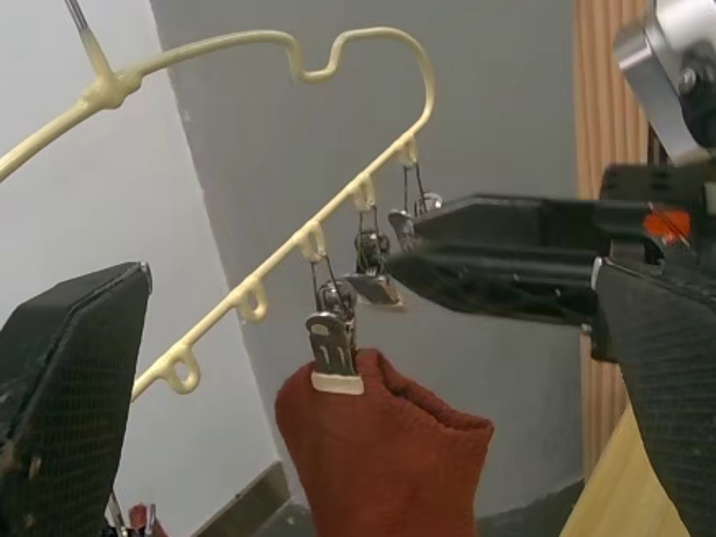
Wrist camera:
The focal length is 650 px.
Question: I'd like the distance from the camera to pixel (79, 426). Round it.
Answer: 3 in

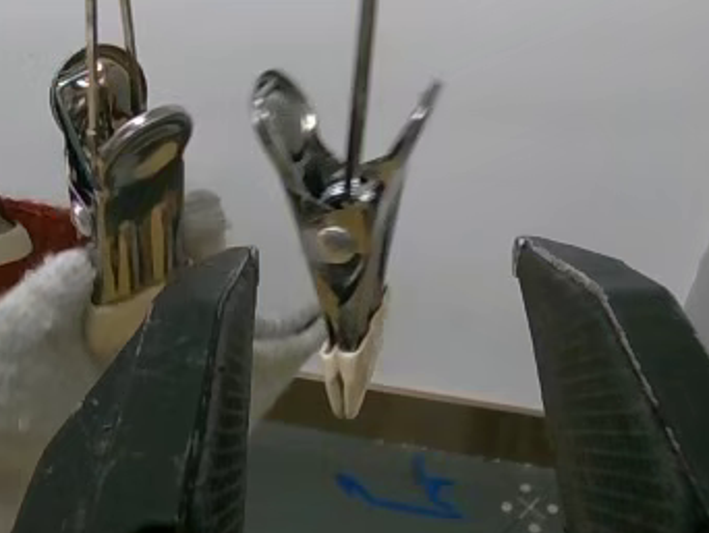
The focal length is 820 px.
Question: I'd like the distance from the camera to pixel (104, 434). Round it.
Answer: 3 in

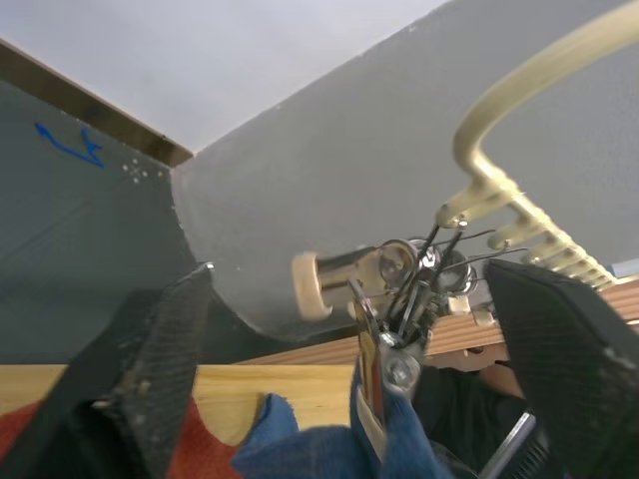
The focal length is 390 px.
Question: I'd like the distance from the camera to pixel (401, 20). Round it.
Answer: 34 in

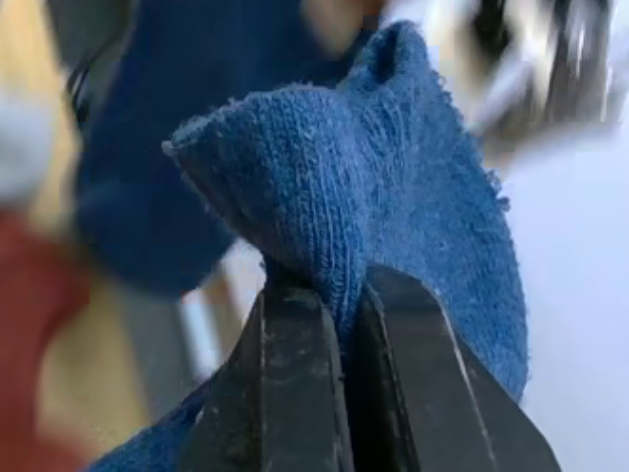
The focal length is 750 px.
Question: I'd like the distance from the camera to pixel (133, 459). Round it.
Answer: 4 in

